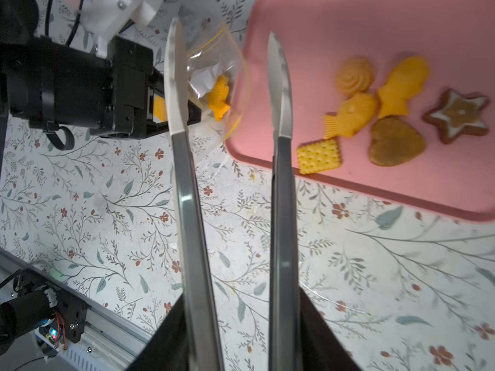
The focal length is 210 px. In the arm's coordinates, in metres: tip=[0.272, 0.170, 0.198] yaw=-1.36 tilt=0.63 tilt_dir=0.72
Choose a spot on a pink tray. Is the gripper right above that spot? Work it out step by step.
Pink tray: pixel (486, 36)
Going straight down, the gripper lands at: (297, 231)
Offset right in the picture ≈ 0.185 m
Offset up in the picture ≈ 0.187 m
Picture right, in the arm's axes = (cos(yaw), sin(yaw)) = (cos(-1.36), sin(-1.36)) = (0.209, -0.978)
Picture up, in the arm's axes = (-sin(yaw), cos(yaw)) = (0.978, 0.209)
Move = offset right × picture right + offset up × picture up = 0.185 × (0.209, -0.978) + 0.187 × (0.978, 0.209) = (0.222, -0.142) m
New position = tip + move = (0.272, 0.170) + (0.222, -0.142) = (0.494, 0.028) m
Distance to move = √(0.222² + (-0.142)²) = 0.264 m
Lined up (within 0.02 m)? 0.264 ≥ 0.02, so no
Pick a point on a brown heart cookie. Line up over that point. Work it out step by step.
Brown heart cookie: pixel (399, 143)
Going straight down, the gripper lands at: (297, 231)
Offset right in the picture ≈ 0.108 m
Offset up in the picture ≈ 0.093 m
Picture right, in the arm's axes = (cos(yaw), sin(yaw)) = (cos(-1.36), sin(-1.36)) = (0.209, -0.978)
Picture up, in the arm's axes = (-sin(yaw), cos(yaw)) = (0.978, 0.209)
Move = offset right × picture right + offset up × picture up = 0.108 × (0.209, -0.978) + 0.093 × (0.978, 0.209) = (0.114, -0.086) m
New position = tip + move = (0.272, 0.170) + (0.114, -0.086) = (0.386, 0.084) m
Distance to move = √(0.114² + (-0.086)²) = 0.143 m
Already lined up (within 0.02 m)? 0.143 ≥ 0.02, so no
